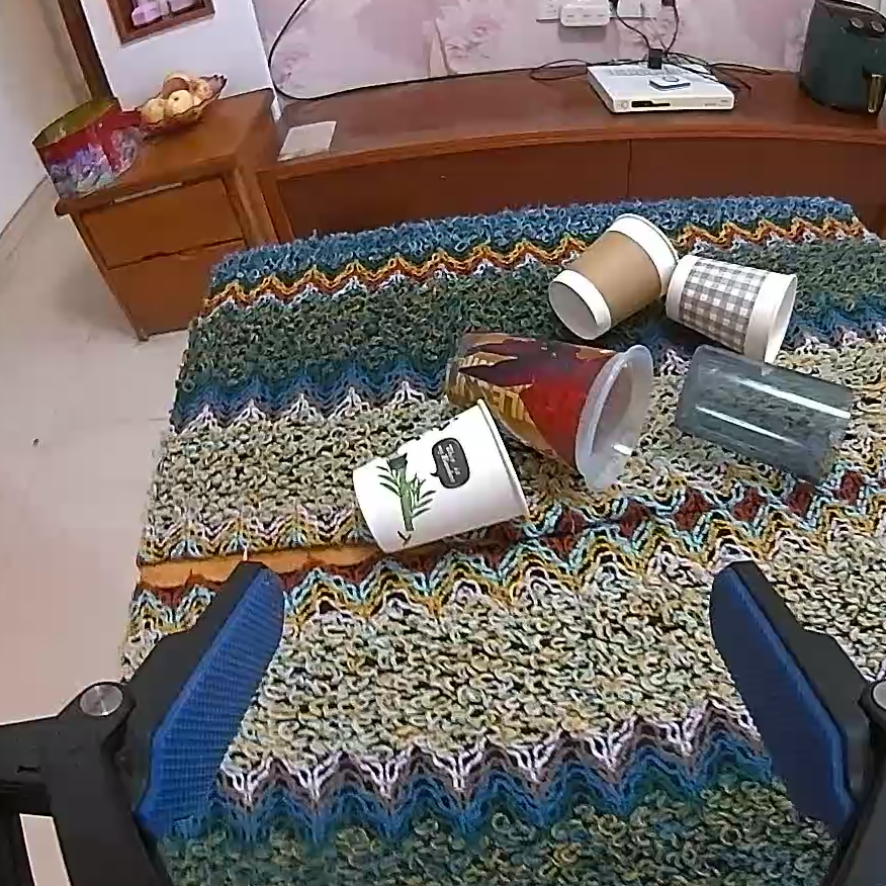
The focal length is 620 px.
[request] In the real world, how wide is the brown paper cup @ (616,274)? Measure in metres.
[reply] The real-world width of the brown paper cup @ (616,274) is close to 0.060 metres.
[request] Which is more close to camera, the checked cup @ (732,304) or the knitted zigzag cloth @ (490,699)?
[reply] For the checked cup @ (732,304) versus the knitted zigzag cloth @ (490,699), closer to the camera is the knitted zigzag cloth.
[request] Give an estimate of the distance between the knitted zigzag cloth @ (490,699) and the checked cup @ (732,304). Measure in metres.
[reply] The direct distance between the knitted zigzag cloth @ (490,699) and the checked cup @ (732,304) works out to 0.300 metres.
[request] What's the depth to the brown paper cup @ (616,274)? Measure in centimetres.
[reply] The range from the camera to the brown paper cup @ (616,274) is 43.1 centimetres.
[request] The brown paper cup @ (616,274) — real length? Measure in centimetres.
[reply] In the real world, the longest dimension of the brown paper cup @ (616,274) is about 10.2 centimetres.
